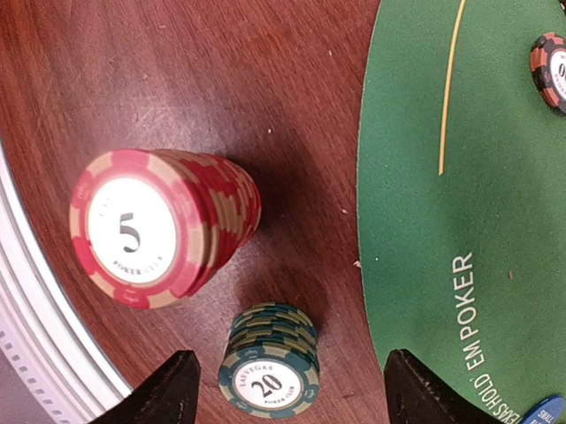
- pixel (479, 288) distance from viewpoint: 11.9 cm
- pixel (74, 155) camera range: 12.5 cm
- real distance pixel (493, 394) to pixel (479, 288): 8.4 cm
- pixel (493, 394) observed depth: 12.9 cm
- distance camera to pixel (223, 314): 13.2 cm
